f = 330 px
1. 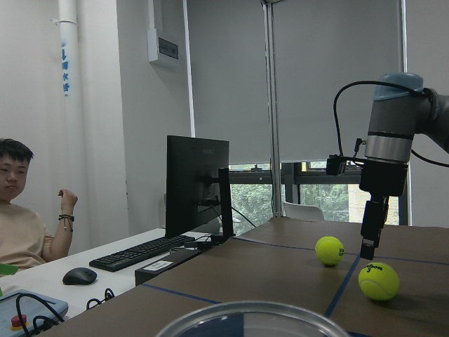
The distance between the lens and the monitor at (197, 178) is 1.1m.
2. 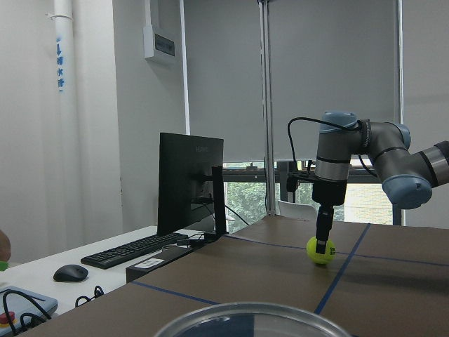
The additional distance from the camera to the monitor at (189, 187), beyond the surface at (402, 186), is 0.5m.
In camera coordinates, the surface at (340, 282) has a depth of 0.7m.
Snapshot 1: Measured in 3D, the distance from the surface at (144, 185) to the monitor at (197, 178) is 1.4m.
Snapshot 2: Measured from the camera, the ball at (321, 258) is 0.8m away.
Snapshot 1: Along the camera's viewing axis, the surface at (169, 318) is 0.6m out.
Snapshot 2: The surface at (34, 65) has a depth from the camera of 2.3m.
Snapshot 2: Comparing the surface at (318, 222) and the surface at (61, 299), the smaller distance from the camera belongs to the surface at (318, 222).
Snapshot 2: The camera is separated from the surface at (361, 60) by 2.3m.
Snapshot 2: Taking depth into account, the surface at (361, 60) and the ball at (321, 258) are 2.0m apart.
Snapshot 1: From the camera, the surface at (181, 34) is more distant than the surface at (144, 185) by 0.5m.
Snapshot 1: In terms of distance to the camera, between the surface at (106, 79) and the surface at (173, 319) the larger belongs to the surface at (106, 79).
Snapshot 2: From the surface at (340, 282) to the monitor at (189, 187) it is 0.6m.
